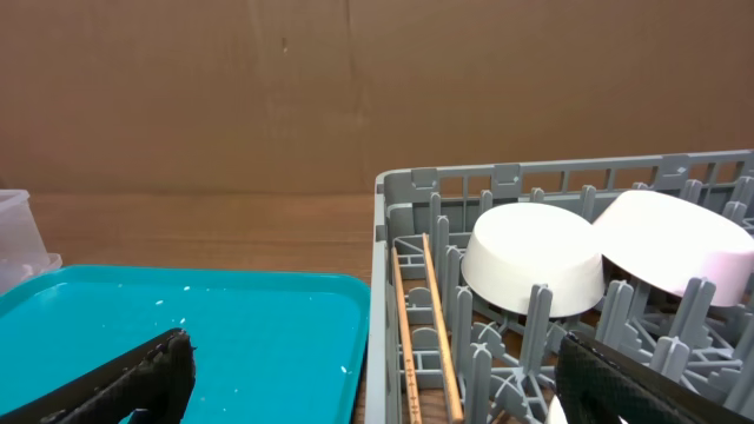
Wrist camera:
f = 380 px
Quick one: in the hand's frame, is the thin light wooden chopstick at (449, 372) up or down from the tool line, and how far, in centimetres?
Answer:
13.9 cm down
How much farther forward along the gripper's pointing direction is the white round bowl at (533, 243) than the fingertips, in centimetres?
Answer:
18.8 cm
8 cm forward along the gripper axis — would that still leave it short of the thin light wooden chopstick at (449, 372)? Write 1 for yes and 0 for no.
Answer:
1
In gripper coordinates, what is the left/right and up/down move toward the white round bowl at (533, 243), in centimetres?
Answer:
12.3 cm right, then 7.5 cm down
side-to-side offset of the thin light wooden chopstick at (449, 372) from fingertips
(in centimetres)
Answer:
5.1 cm right
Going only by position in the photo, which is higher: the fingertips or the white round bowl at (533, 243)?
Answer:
the white round bowl at (533, 243)
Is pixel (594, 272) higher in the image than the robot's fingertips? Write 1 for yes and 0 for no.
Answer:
1
